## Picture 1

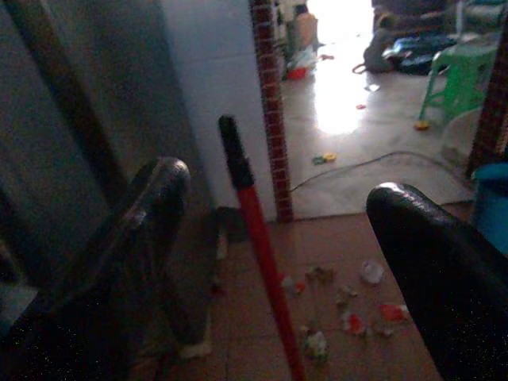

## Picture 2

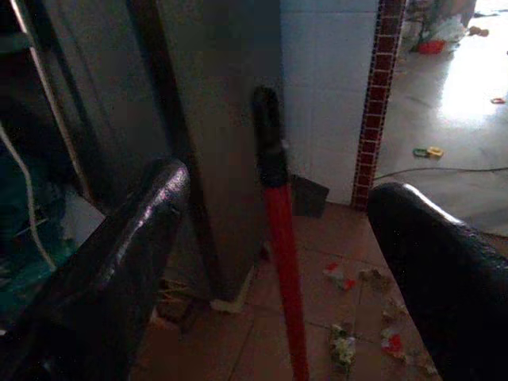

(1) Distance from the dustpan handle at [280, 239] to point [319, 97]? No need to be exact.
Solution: 0.97 m
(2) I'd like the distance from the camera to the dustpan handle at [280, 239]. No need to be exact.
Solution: 0.27 m
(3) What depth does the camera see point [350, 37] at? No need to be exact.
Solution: 1.00 m
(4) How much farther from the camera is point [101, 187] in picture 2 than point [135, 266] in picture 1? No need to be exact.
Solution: 0.75 m
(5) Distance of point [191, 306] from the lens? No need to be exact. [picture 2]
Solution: 0.99 m
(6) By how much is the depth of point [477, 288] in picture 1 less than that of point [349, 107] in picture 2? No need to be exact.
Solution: 1.07 m
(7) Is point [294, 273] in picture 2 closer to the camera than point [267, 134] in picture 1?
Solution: yes
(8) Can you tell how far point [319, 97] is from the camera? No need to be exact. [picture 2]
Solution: 1.15 m
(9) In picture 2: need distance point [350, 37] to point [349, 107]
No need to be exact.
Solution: 0.23 m
